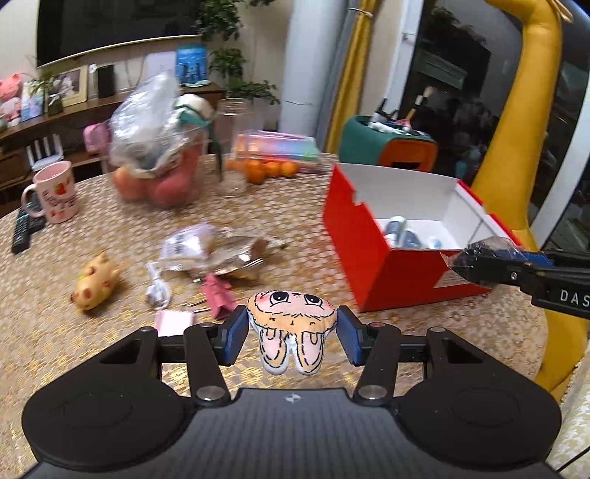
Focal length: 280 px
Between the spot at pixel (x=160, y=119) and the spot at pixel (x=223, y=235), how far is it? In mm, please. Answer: 220 millimetres
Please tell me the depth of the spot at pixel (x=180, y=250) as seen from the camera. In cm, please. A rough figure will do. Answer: 32 centimetres
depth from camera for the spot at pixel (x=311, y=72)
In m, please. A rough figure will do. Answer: 1.42 metres
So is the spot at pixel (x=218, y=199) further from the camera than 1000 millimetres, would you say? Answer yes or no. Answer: No
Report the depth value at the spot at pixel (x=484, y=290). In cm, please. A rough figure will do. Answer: 38 centimetres
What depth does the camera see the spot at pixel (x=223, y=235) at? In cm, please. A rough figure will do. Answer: 38 centimetres
